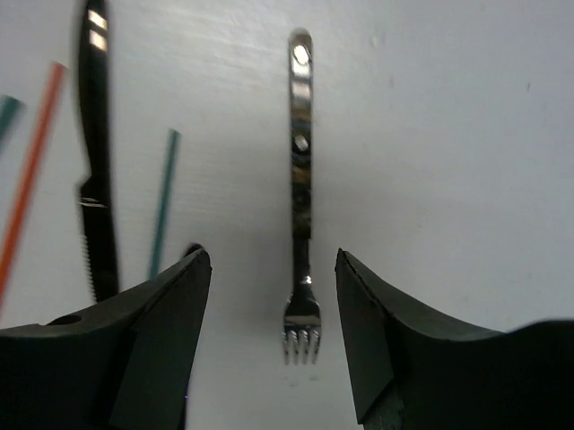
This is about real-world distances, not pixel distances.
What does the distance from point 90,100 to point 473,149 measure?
0.738 ft

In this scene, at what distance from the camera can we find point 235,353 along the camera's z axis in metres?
0.246

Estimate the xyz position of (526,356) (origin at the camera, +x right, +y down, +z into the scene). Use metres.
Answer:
(0.026, 0.015, 0.037)

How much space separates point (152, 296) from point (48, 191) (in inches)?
6.31

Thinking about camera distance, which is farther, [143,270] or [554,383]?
[143,270]

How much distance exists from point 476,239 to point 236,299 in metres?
0.164

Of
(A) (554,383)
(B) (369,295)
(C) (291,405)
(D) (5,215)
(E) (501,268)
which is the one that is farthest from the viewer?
(C) (291,405)

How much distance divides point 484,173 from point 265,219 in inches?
5.53

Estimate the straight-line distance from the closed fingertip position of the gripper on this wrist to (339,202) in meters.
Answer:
0.084

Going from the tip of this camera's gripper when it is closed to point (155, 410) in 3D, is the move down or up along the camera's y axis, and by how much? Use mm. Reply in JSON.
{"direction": "down", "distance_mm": 32}

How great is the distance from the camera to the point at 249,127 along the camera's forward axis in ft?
0.664

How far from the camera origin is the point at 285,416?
0.871 feet

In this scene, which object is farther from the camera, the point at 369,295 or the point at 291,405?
the point at 291,405

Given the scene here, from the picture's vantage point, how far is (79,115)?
195 mm

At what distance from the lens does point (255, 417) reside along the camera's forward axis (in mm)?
264

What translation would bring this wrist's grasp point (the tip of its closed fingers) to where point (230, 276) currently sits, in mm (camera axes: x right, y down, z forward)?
(-30, 20, 79)

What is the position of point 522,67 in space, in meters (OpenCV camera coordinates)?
(0.136, -0.088, 0.201)

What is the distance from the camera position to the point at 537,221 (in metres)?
0.230

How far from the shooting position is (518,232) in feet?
0.759

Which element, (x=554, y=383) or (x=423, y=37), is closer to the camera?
(x=554, y=383)

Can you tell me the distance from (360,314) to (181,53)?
0.547ft

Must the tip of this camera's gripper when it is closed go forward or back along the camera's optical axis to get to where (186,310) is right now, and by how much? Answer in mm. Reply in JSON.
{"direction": "back", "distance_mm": 34}

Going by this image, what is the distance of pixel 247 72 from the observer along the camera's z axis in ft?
0.635

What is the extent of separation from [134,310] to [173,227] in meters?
0.140

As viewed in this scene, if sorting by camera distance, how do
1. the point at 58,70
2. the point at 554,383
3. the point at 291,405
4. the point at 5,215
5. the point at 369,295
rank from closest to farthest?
1. the point at 554,383
2. the point at 369,295
3. the point at 58,70
4. the point at 5,215
5. the point at 291,405

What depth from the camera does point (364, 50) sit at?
0.194 meters

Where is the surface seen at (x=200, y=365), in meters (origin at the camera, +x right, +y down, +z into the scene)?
(-0.062, 0.103, 0.248)
